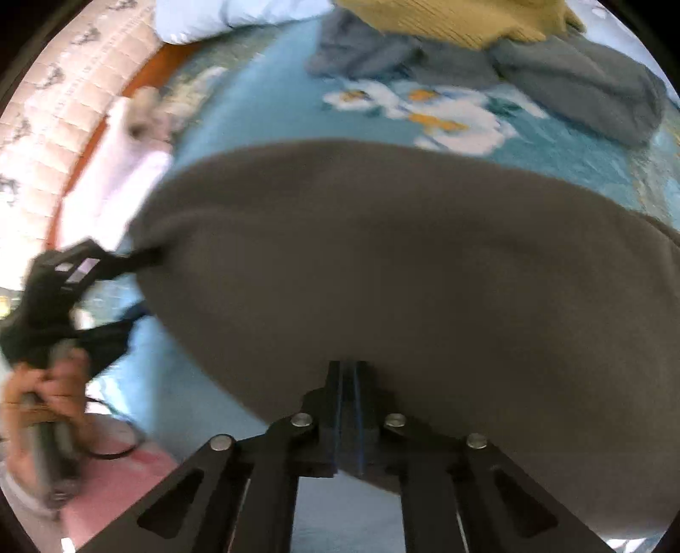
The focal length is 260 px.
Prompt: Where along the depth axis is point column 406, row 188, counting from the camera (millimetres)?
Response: 137 mm

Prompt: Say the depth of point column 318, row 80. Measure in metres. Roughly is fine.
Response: 0.22 m

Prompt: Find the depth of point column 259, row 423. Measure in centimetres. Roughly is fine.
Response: 17 cm

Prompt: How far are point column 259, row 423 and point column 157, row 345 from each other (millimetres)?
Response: 162 mm

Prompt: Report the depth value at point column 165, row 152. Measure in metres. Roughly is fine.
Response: 0.28 m

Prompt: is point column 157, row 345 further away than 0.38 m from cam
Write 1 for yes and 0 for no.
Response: 0

